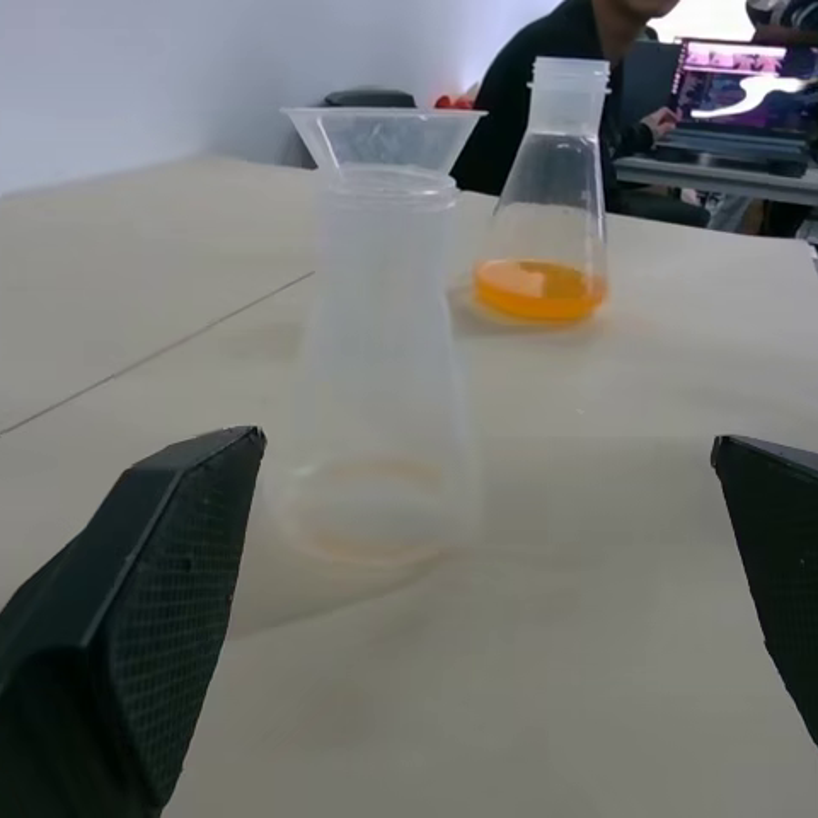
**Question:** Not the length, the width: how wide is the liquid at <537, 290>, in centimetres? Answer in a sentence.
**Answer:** Side to side, the width of the liquid at <537, 290> is about 3.6 cm.

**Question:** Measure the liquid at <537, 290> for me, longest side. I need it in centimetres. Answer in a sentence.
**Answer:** Judging from the image, the liquid at <537, 290> is about 8.8 cm long.

